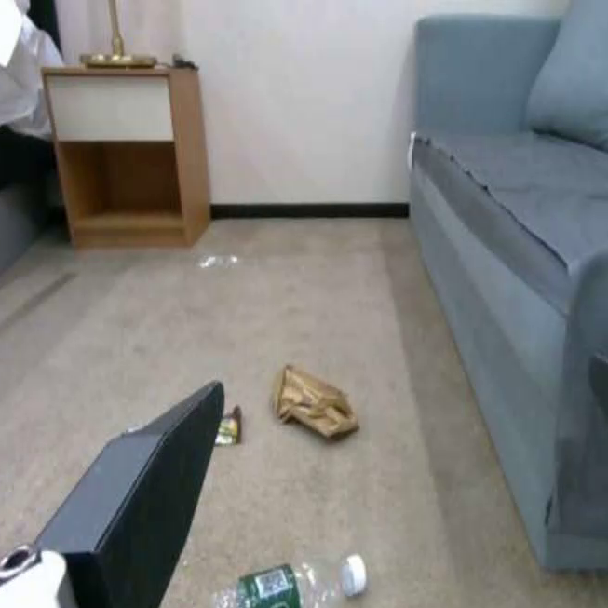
Of the two, the green label and the tan paper wad, which one is farther back?
[1] the green label
[2] the tan paper wad
Answer:
2
Give an estimate of the overall length of the tan paper wad.
[1] 50 mm
[2] 109 mm
[3] 161 mm
[4] 74 mm
Answer:
3
